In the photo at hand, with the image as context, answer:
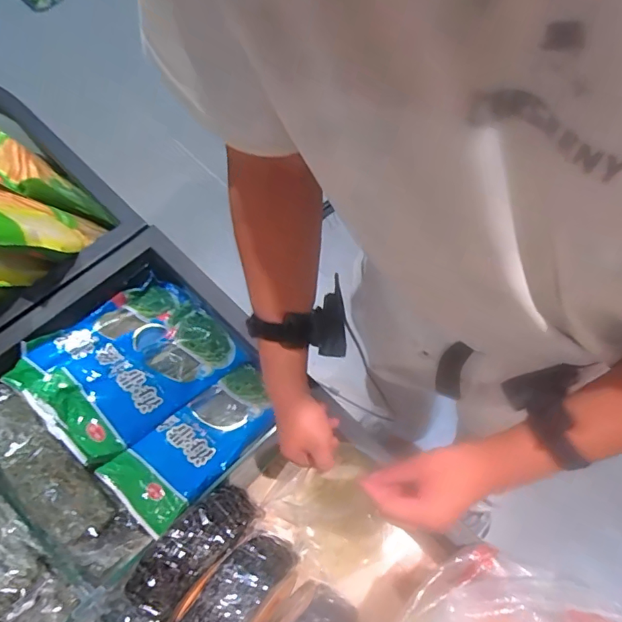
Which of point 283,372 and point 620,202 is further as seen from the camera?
point 283,372

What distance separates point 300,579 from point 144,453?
312 mm

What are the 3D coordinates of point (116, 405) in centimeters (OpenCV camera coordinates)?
(-26.8, 13.9, 69.8)

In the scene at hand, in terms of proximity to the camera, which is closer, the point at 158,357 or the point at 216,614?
the point at 216,614

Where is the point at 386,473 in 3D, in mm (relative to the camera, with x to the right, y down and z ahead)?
(80, 173, 478)

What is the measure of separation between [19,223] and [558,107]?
2.349 feet

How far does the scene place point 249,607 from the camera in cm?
54.2

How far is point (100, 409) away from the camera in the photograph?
2.245 ft

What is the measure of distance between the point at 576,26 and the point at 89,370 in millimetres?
730

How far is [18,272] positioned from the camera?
781 mm

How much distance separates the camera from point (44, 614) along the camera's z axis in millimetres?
650

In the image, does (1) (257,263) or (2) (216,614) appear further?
(2) (216,614)

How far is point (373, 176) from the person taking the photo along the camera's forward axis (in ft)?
1.061

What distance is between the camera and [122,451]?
0.665 m

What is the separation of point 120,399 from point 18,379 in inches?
7.02

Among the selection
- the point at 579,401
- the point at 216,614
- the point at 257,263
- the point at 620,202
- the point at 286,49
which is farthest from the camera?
the point at 216,614

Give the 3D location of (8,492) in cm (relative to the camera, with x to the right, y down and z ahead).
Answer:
(-43.1, 26.8, 71.7)

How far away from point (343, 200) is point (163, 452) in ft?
1.541

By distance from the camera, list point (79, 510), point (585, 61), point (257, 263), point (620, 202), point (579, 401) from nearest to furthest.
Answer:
1. point (585, 61)
2. point (620, 202)
3. point (579, 401)
4. point (257, 263)
5. point (79, 510)

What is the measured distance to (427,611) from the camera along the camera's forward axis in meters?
0.490

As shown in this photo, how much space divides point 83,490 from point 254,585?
0.270 meters

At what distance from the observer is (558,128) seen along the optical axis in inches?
8.91

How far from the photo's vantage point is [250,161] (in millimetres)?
454
